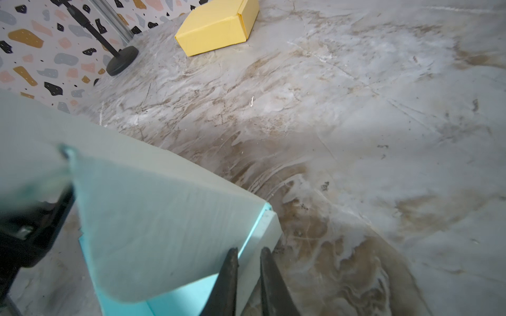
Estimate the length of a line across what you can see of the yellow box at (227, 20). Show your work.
True size ≈ 16.9 cm
Edge pixels: (175, 35), (257, 13)
Size in pixels = √((257 − 175)² + (35 − 13)²) = 85 px
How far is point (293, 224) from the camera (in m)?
0.150
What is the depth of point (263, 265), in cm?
7.9
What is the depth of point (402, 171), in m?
0.138
